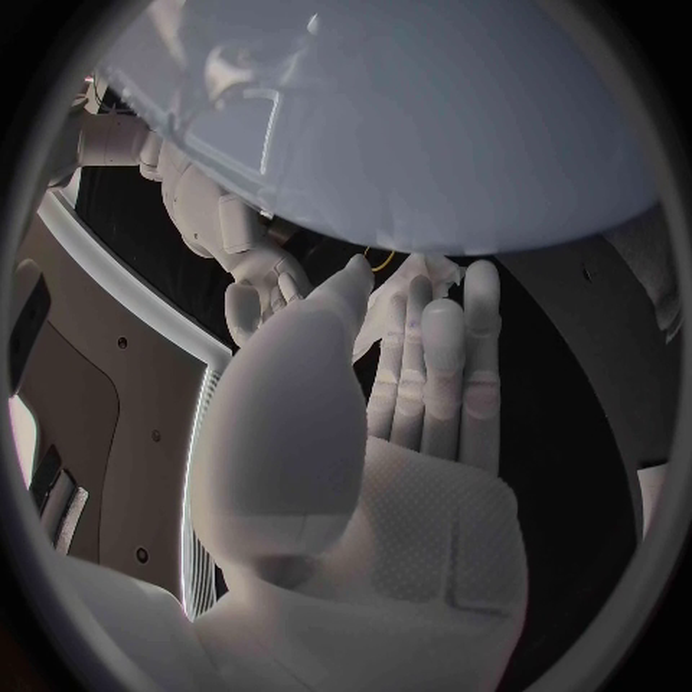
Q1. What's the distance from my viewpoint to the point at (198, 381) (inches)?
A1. It's 42.2 inches away.

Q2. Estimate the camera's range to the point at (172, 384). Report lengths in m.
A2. 0.915 metres.

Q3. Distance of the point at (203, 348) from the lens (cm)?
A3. Looks like 117.1 centimetres.

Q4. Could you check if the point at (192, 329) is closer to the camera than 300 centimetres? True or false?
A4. true

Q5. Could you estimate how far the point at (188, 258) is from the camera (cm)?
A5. Close to 88.2 centimetres.

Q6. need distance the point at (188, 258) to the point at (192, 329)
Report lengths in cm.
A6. 43.3 centimetres

